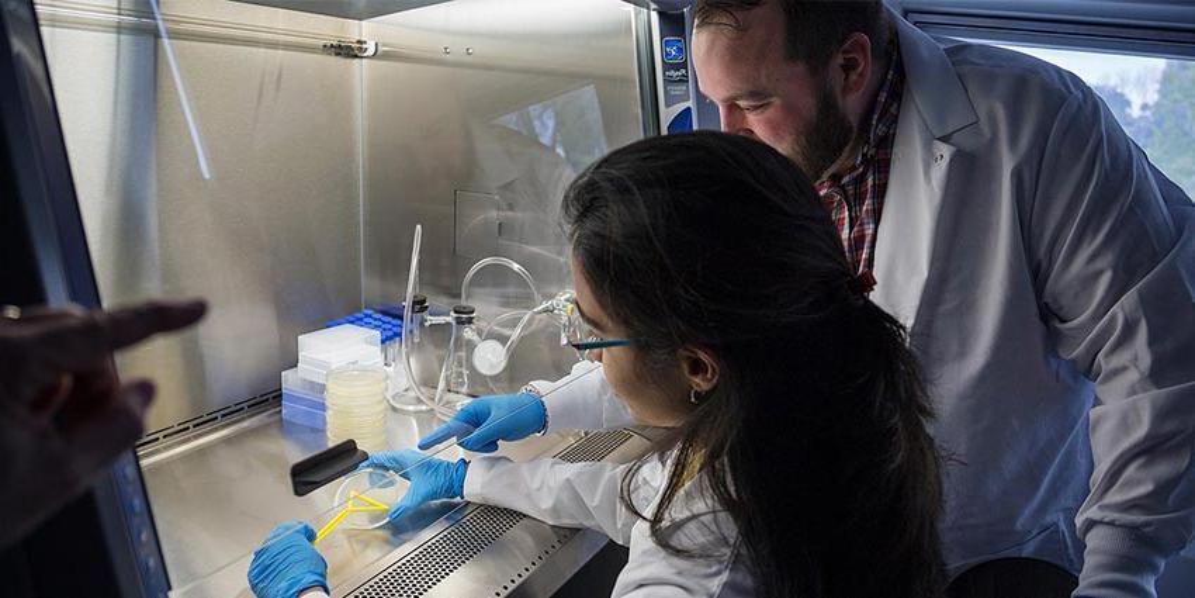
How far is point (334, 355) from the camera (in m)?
1.620
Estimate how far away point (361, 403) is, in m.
1.498
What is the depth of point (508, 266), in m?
1.834
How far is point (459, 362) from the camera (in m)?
1.773
